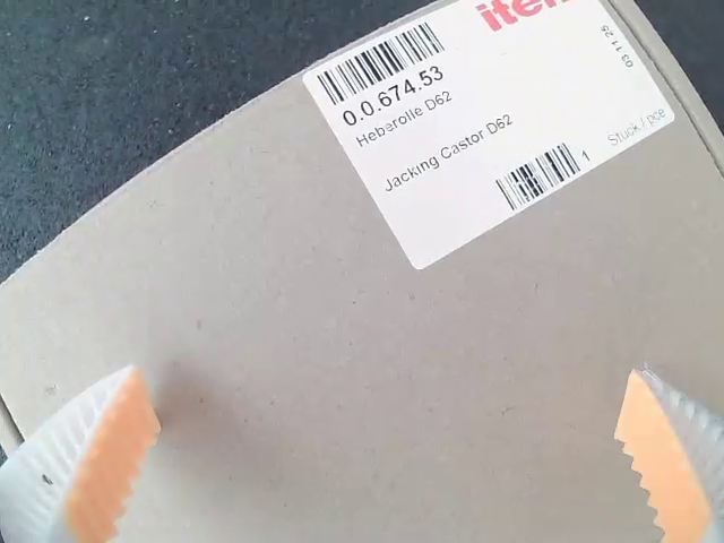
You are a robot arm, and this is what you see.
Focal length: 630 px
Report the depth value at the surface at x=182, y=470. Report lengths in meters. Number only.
0.130

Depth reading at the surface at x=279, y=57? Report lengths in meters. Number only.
0.205

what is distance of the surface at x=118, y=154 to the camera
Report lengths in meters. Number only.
0.199

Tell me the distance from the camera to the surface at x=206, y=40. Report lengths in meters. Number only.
0.204

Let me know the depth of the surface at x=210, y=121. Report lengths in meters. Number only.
0.203

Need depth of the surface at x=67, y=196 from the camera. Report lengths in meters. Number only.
0.197

